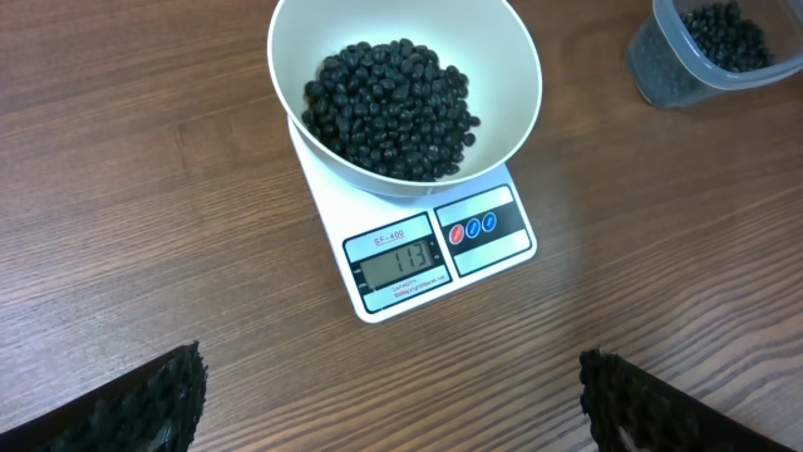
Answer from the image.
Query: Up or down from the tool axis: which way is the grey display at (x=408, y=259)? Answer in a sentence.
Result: For pointing at the grey display at (x=408, y=259), the required vertical shift in the gripper's frame is down.
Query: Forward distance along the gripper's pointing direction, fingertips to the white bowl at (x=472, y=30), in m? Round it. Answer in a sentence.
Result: For the fingertips to be even with the white bowl at (x=472, y=30), the arm must advance 0.26 meters.
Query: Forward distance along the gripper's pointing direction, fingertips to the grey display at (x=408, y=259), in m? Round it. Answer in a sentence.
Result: For the fingertips to be even with the grey display at (x=408, y=259), the arm must advance 0.18 meters.
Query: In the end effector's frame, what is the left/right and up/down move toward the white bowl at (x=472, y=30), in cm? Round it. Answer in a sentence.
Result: The sideways and vertical offset from the gripper's axis to the white bowl at (x=472, y=30) is 5 centimeters right and 7 centimeters up.
